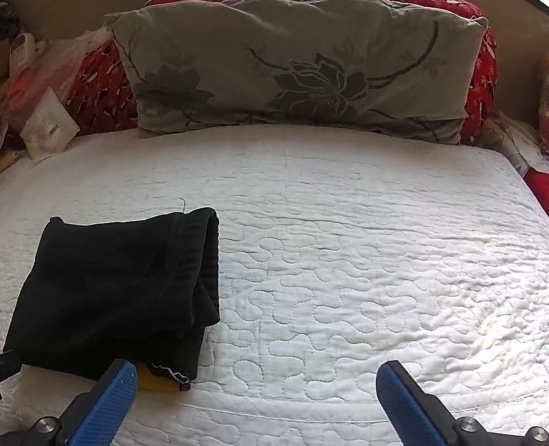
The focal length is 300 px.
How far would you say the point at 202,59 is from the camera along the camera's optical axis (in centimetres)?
44.0

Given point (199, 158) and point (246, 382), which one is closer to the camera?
point (246, 382)

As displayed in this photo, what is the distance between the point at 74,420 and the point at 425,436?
0.338 feet

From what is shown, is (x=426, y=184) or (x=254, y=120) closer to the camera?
(x=426, y=184)

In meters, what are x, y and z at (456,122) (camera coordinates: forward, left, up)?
(0.477, -0.352, 0.211)

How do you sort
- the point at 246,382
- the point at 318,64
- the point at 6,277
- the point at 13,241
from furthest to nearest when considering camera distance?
the point at 318,64 > the point at 13,241 > the point at 6,277 > the point at 246,382

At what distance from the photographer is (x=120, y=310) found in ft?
0.578

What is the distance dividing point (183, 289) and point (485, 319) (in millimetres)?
278

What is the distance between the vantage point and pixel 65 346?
171 millimetres

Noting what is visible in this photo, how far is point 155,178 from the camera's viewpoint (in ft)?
1.294

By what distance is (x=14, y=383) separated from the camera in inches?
7.11

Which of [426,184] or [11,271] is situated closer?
[11,271]

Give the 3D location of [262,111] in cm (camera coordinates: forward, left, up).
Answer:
(52.4, 1.9, 20.8)

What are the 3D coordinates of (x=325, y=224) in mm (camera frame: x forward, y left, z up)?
(318, -55, -1)

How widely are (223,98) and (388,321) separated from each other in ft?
1.492

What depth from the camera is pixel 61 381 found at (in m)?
0.187

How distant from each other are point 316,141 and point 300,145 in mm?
31

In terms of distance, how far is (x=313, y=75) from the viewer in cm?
44.9

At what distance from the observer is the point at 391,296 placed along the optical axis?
0.253m

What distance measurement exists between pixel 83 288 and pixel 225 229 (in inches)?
6.11

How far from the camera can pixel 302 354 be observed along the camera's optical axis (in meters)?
0.216

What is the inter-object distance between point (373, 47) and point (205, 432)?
0.545 m

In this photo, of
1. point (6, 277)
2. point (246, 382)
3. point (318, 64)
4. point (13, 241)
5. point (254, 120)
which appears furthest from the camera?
point (254, 120)
